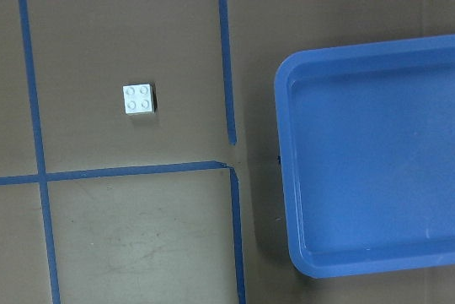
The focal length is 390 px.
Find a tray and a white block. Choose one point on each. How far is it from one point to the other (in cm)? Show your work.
Tray: at (377, 118), depth ≈ 47.9 cm
White block: at (137, 95), depth ≈ 46.6 cm
Difference in the image plane ≈ 29.4 cm
Depth difference = 47.9 - 46.6 = 1.3 cm
Total distance = √(difference in the image plane² + depth difference²) = √(29.4² + 1.3²) = 29.4 cm
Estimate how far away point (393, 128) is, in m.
0.480
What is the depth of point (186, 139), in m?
0.489
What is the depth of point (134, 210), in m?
0.499
